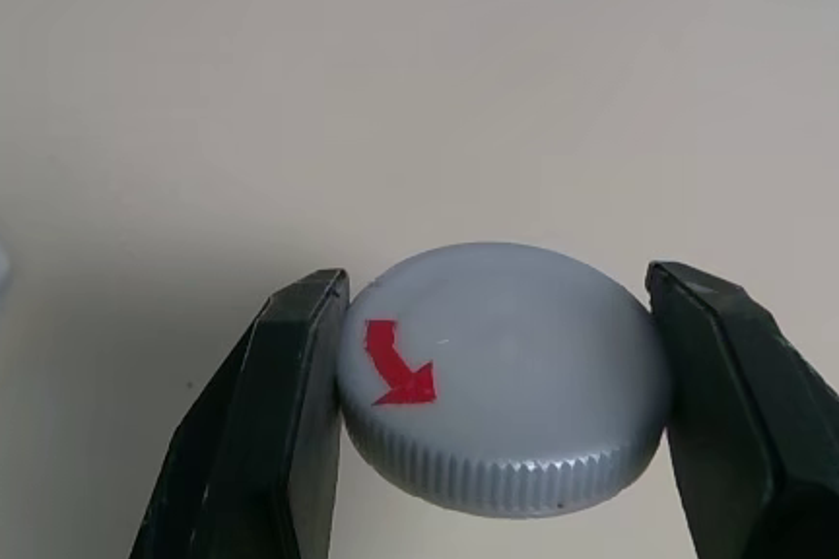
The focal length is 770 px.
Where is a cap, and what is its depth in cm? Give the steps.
Pixel: (502, 379)
Edges: (338, 380), (669, 380)
Size in pixels = 669 - 338 = 331 px
True size ≈ 4.6 cm
Distance = focal length × true size / size in pixels = 770 × 4.6 / 331 = 10.7 cm
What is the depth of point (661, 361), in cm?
11.1
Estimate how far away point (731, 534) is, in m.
0.087
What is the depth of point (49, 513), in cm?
16.8
